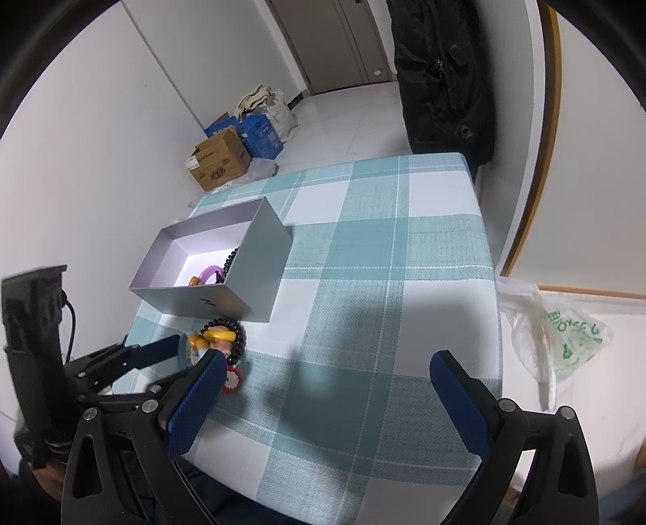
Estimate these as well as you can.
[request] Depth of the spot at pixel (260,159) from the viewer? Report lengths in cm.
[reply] approx. 117.2 centimeters
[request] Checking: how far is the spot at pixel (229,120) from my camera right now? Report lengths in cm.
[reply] approx. 104.4 centimeters
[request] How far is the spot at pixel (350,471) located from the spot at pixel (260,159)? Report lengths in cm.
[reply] approx. 134.8 centimeters
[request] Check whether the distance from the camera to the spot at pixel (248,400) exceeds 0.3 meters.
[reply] no
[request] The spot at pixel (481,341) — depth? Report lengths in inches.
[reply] approx. 5.6 inches
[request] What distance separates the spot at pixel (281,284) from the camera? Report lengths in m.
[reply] approx. 0.232 meters
